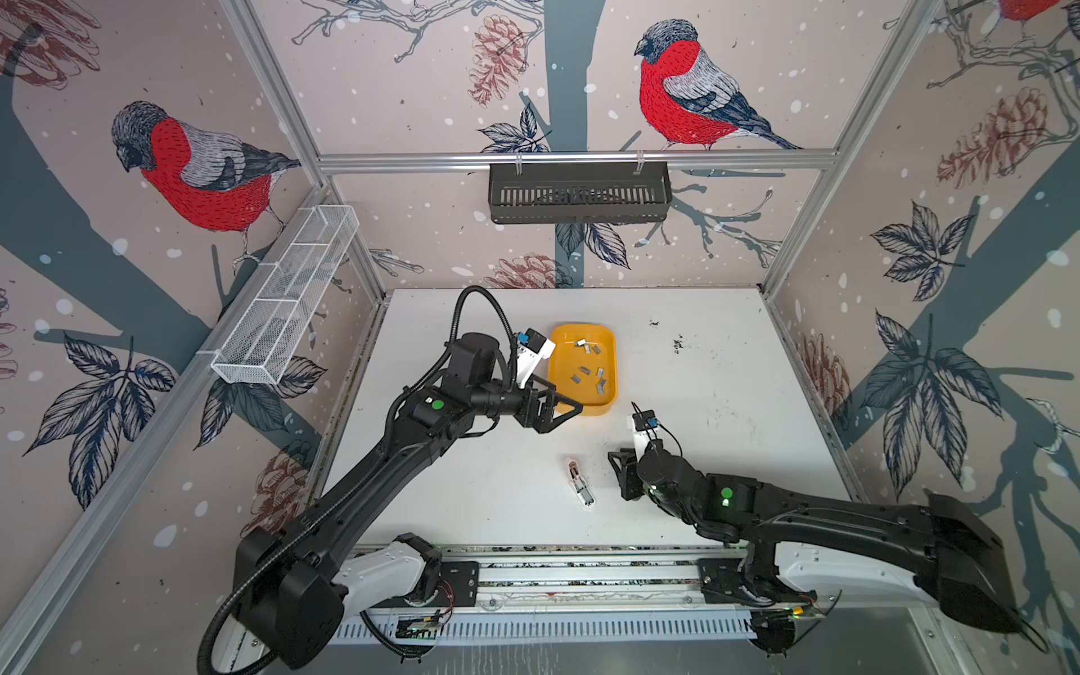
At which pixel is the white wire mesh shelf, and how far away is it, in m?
(255, 350), 0.710 m
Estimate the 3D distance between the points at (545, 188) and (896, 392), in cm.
83.3
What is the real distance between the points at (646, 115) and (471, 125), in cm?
38.7
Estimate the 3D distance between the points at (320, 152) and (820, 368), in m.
1.314
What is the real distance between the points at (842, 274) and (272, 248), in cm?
122.3
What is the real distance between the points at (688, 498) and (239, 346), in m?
0.756
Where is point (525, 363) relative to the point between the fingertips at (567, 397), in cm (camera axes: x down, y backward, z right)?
-6.6, 6.2, -7.0
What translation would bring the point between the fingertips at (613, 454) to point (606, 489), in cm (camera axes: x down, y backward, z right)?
9.5, -6.7, -0.7
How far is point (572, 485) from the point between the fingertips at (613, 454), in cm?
12.6
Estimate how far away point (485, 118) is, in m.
0.901
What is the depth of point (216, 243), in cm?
69.7
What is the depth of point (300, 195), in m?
0.939
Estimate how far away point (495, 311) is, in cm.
65.3
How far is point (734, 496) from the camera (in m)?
0.572
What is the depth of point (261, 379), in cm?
65.4
